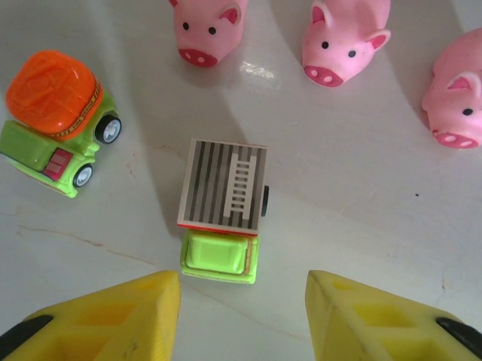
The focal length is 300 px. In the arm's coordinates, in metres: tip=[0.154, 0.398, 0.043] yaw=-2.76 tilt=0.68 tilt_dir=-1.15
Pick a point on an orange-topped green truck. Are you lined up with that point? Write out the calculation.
Orange-topped green truck: pixel (62, 109)
Spot straight below the gripper: (244, 281)
Error right in the image: about -0.062 m
Error up in the image: about 0.057 m
Image right, in the arm's axes = (cos(yaw), sin(yaw)) = (cos(-2.76), sin(-2.76)) = (-0.928, -0.372)
Image up, in the arm's axes = (-sin(yaw), cos(yaw)) = (0.372, -0.928)
Move = error right * image right + error up * image up = -0.062 * (-0.928, -0.372) + 0.057 * (0.372, -0.928) = (0.079, -0.030) m
New position = tip + move = (0.154, 0.398) + (0.079, -0.030) = (0.233, 0.368) m
Length of the move = sqrt(0.079^2 + (-0.030)^2) = 0.085 m
Lined up (within 0.02 m)? 0.085 >= 0.02, so no
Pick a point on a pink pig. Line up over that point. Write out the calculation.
Pink pig: pixel (345, 33)
Spot straight below the gripper: (244, 281)
Error right in the image: about 0.039 m
Error up in the image: about 0.093 m
Image right, in the arm's axes = (cos(yaw), sin(yaw)) = (cos(-2.76), sin(-2.76)) = (-0.928, -0.372)
Image up, in the arm's axes = (-sin(yaw), cos(yaw)) = (0.372, -0.928)
Move = error right * image right + error up * image up = 0.039 * (-0.928, -0.372) + 0.093 * (0.372, -0.928) = (-0.002, -0.101) m
New position = tip + move = (0.154, 0.398) + (-0.002, -0.101) = (0.152, 0.297) m
Length of the move = sqrt((-0.002)^2 + (-0.101)^2) = 0.101 m
Lined up before the move (within 0.02 m)? 0.101 >= 0.02, so no
